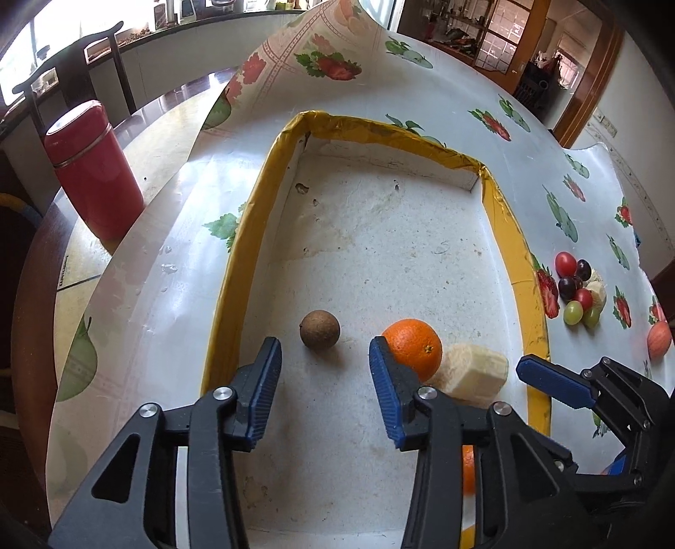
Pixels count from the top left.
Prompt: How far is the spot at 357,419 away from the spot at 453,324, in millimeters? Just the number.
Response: 86

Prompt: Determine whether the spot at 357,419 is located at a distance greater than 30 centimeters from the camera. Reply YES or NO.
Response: NO

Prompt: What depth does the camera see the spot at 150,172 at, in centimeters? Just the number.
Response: 23.1

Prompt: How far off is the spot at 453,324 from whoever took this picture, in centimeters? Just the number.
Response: 15.3

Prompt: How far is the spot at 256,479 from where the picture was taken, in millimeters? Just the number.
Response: 96

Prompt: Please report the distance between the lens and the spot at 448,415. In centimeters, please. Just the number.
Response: 6.3

